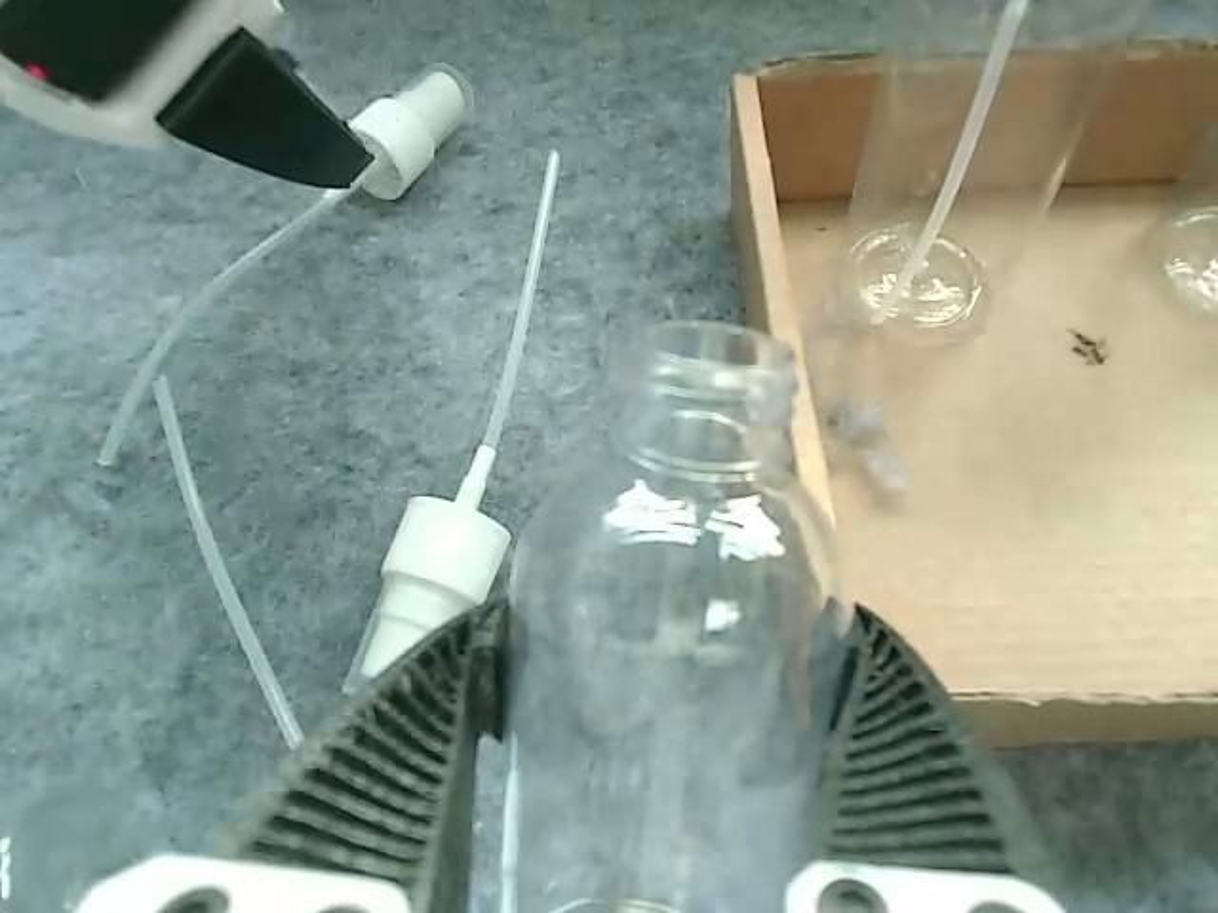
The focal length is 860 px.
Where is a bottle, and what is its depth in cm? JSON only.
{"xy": [682, 617], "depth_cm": 9.9}
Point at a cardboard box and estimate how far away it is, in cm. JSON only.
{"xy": [1041, 562], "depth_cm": 18.4}
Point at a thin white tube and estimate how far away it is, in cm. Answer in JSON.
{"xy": [214, 560], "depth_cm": 19.3}
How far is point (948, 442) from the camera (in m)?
0.20
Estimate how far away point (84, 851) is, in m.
0.16
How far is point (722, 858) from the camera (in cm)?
10.2
